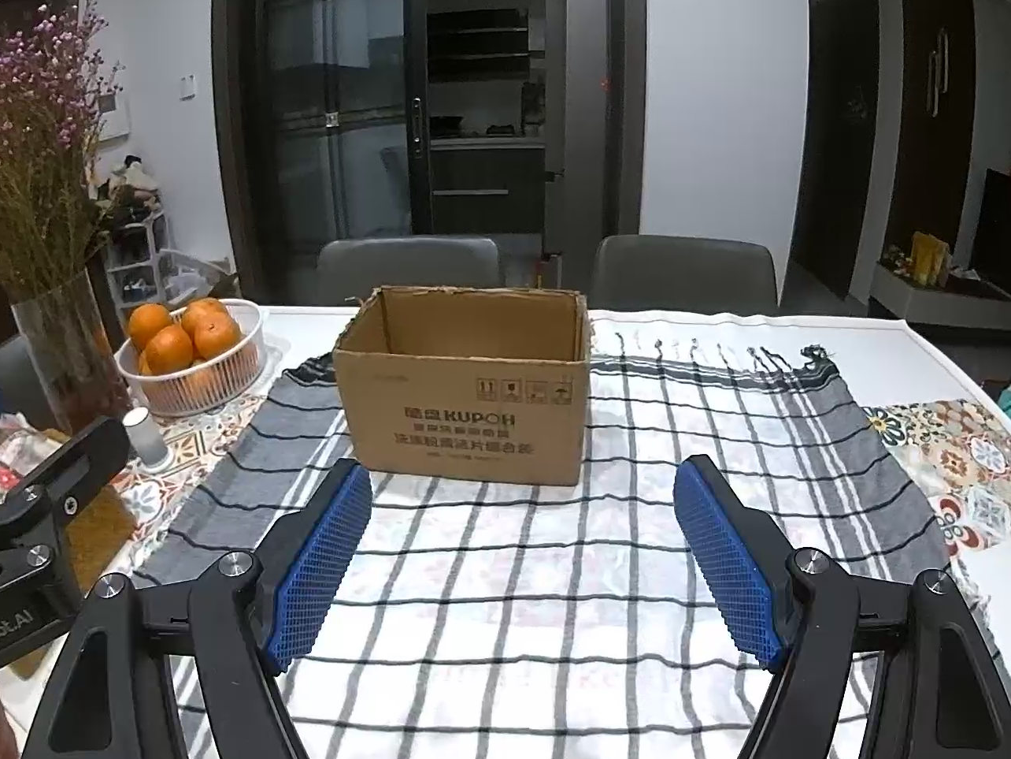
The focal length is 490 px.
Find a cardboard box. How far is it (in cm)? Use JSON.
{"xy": [458, 384], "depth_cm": 41.3}
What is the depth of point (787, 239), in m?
1.555
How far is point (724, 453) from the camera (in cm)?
50.0
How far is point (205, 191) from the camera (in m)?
1.565
